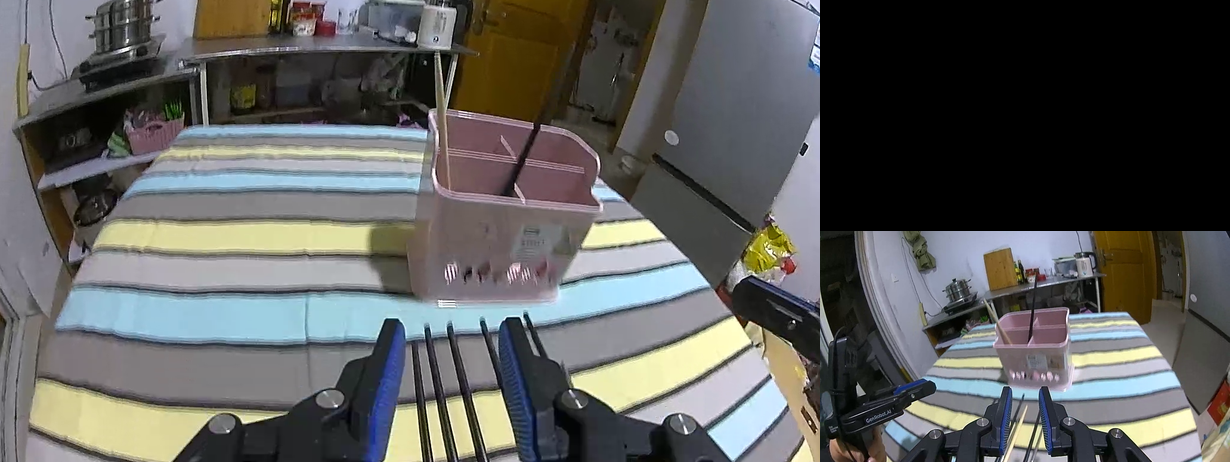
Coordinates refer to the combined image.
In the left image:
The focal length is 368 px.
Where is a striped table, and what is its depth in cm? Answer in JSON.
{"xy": [217, 241], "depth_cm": 30.8}
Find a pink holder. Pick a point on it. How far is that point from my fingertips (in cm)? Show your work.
Where the fingertips would meet: pixel (449, 329), depth ≈ 13.1 cm
Pink holder: pixel (503, 230), depth ≈ 28.2 cm
Ahead = object depth - fingertip depth = 28.2 - 13.1 = 15.1 cm
Right of the fingertips ≈ 4.2 cm
Down from the fingertips ≈ -3.7 cm
Straight-line distance = √(ahead² + right² + down²) = √(15.1² + 4.2² + (-3.7)²) = 16.1 cm
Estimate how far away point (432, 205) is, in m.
0.28
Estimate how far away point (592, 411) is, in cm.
7.1
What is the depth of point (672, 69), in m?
2.33
